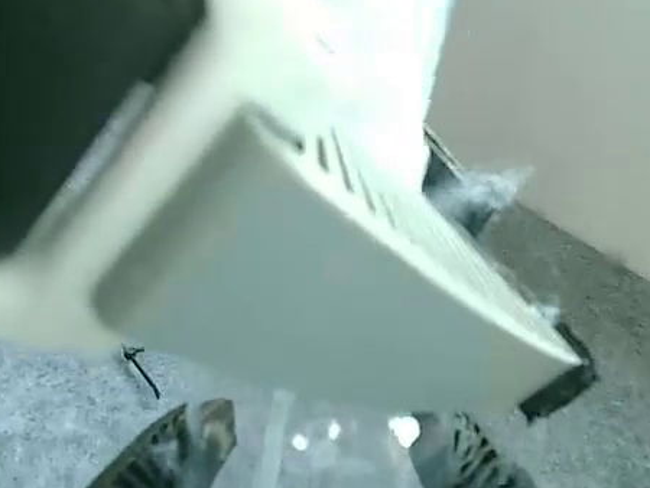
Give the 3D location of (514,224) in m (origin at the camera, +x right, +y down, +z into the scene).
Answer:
(0.149, -0.015, 0.510)

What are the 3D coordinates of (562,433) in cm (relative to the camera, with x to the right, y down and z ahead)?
(12.2, 9.7, 32.5)

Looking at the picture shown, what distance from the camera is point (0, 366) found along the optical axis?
311mm

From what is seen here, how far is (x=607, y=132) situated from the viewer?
47.4cm

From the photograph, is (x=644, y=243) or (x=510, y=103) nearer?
(x=644, y=243)

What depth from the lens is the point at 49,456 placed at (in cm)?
27.1

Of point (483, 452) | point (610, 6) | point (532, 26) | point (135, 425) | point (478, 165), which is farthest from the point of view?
point (478, 165)

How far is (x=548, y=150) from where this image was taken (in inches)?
20.24

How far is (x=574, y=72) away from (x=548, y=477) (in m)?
0.310

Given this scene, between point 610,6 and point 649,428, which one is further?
point 610,6

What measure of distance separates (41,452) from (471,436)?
22.9cm

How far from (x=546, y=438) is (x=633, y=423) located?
0.184 feet

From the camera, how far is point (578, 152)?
49.4cm

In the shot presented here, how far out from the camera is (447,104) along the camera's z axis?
0.582 meters

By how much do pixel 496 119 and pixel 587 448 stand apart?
1.006 ft

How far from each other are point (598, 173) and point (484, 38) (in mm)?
147

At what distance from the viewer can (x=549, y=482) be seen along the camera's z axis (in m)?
0.296

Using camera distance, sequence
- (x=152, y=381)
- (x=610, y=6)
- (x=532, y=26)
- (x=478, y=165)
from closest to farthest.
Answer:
1. (x=152, y=381)
2. (x=610, y=6)
3. (x=532, y=26)
4. (x=478, y=165)

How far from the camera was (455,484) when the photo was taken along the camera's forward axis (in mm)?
97

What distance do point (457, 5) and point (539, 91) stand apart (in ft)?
0.348

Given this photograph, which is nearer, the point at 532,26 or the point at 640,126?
the point at 640,126

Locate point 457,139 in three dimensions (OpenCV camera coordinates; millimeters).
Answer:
(117, -93, 581)

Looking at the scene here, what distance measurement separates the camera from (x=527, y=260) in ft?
1.530
